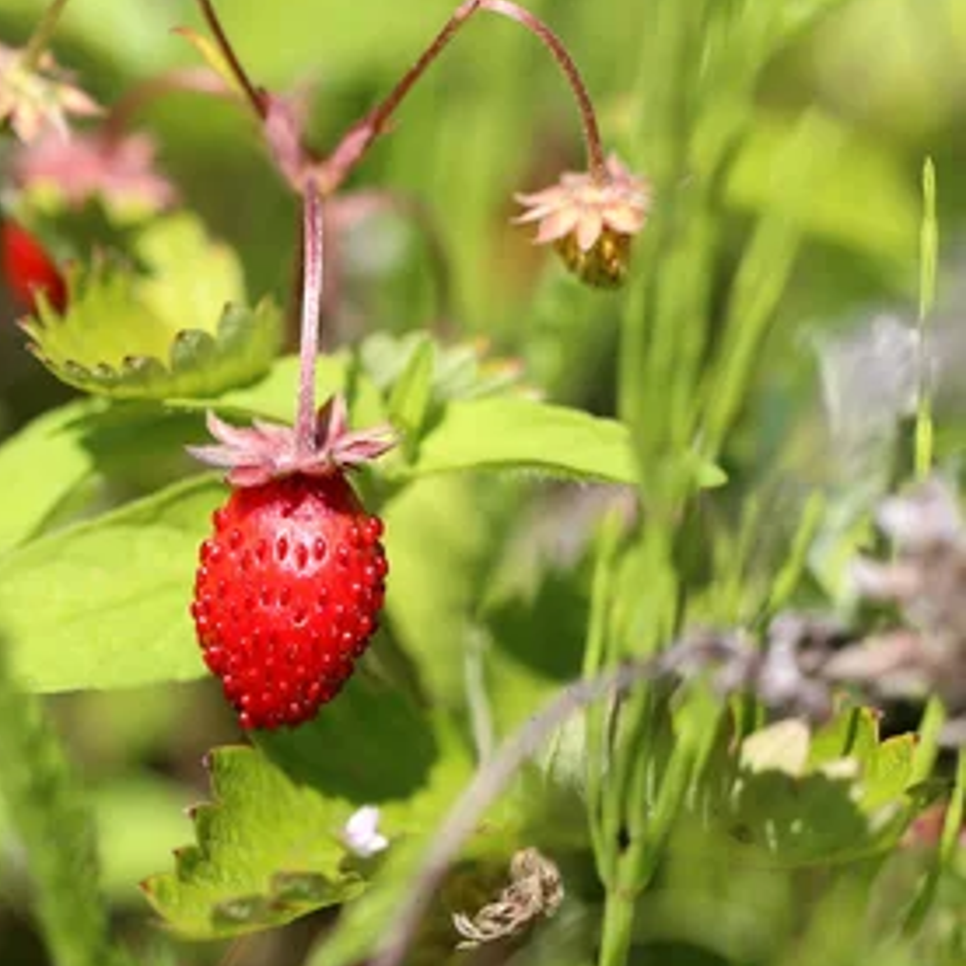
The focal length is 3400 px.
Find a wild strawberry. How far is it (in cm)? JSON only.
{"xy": [288, 568], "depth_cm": 17.7}
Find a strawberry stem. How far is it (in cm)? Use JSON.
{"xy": [309, 316], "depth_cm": 18.0}
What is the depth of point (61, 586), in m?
0.185
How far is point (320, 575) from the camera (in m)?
0.177
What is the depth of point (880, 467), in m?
0.202
